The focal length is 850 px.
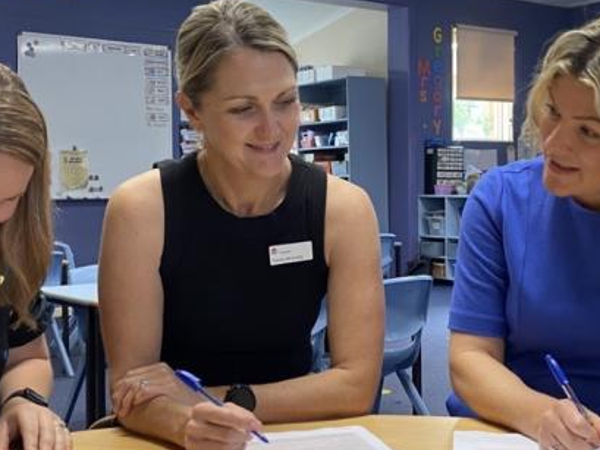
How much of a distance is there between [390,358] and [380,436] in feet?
6.43

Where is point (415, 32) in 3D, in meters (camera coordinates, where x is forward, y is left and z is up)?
(8.14, -1.12, 1.86)

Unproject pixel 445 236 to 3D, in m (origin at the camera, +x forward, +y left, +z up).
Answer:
(8.20, -1.41, -0.11)

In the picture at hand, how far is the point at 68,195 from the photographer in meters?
6.36

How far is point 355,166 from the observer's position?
8.31 metres

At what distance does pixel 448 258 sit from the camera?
26.8ft

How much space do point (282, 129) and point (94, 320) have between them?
2.06 meters

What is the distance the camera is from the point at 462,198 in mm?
7812

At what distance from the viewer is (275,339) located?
1.51 m

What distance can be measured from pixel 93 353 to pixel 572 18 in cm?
756

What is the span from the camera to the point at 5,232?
1.28 metres

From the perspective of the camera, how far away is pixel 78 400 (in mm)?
4207

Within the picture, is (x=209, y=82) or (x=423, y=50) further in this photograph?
(x=423, y=50)

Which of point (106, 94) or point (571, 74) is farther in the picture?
point (106, 94)

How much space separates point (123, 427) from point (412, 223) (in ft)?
23.7

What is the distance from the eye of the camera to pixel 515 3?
346 inches

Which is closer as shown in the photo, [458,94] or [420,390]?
[420,390]

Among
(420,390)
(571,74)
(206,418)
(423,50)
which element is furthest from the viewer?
(423,50)

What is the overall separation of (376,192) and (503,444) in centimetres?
731

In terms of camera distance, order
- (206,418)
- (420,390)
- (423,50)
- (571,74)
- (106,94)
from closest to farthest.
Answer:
(206,418) < (571,74) < (420,390) < (106,94) < (423,50)

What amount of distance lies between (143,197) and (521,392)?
2.29 feet

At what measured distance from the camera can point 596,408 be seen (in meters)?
1.34

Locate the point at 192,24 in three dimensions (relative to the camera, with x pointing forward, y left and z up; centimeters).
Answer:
(148, 19, 35)
